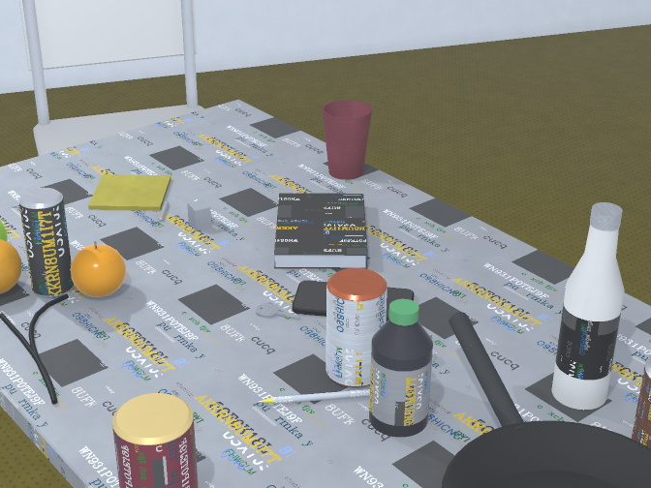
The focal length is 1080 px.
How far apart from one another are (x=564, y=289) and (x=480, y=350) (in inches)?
10.96

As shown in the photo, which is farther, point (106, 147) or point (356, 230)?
point (106, 147)

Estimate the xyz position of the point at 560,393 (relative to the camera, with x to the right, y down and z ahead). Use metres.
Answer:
(0.258, 0.164, 1.182)

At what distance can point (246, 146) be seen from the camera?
5.837 ft

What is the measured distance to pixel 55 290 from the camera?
1.36 metres

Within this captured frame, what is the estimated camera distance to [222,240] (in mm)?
1500

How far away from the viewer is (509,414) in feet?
3.58

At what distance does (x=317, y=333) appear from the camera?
1301 mm

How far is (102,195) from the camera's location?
160.6 centimetres

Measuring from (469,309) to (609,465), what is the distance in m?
0.33

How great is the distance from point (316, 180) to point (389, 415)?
62.0 centimetres

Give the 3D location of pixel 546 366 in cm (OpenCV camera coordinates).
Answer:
(25.6, 14.2, 124.5)

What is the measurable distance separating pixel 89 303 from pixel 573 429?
0.62 m

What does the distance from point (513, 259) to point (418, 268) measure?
0.443ft

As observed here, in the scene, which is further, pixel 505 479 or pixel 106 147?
pixel 106 147

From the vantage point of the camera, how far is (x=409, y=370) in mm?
1091

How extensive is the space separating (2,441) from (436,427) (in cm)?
146.7

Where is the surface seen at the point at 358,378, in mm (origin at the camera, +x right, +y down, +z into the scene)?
(37, 149, 1196)

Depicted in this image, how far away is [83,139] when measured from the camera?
2.62 m

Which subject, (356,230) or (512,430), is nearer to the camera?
(512,430)

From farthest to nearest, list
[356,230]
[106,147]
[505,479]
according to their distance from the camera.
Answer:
[106,147]
[356,230]
[505,479]

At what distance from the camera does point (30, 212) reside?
1304 millimetres

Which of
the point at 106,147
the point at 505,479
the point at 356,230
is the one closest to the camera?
the point at 505,479
